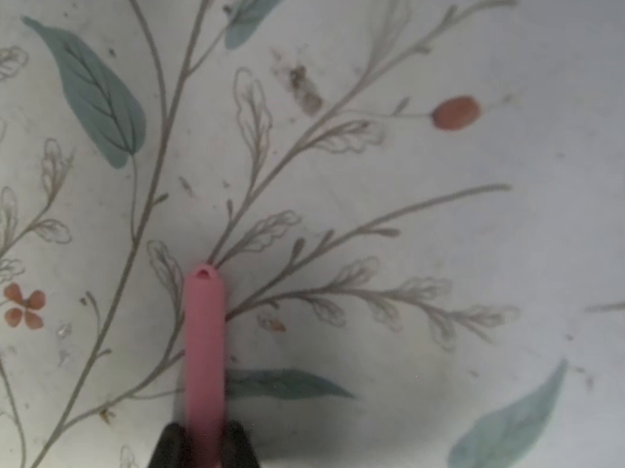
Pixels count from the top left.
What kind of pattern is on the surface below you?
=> Botanical
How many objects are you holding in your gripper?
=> You are holding one object.
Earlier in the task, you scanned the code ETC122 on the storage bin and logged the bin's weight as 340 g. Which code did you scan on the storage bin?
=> ETC122
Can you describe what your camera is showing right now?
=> A slim pink object with a small hole near its tip is between dark gripper fingers, above a pale surface printed with brown stems, blue-green leaves and small orange details.
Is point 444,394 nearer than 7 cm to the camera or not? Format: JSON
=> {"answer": false}
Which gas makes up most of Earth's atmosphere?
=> Nitrogen
